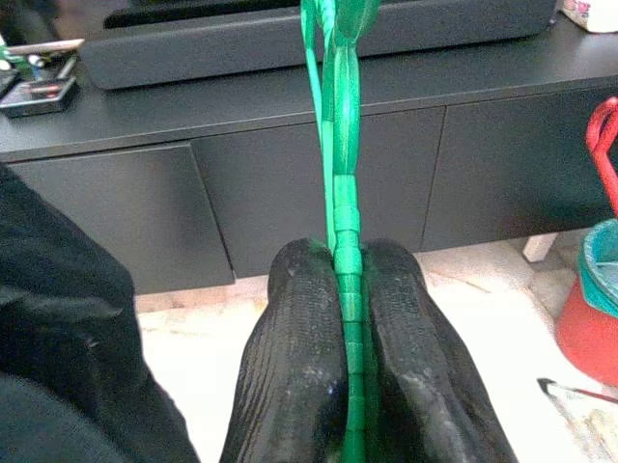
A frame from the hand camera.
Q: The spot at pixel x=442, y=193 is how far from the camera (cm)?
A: 72
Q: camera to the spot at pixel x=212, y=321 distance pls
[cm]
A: 101
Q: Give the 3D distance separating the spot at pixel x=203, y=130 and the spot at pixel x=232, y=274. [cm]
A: 32
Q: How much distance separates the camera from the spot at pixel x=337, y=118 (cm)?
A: 9
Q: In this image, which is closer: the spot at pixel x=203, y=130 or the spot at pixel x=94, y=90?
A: spot at pixel x=203, y=130
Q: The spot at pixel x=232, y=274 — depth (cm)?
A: 80
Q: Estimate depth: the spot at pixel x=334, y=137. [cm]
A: 9
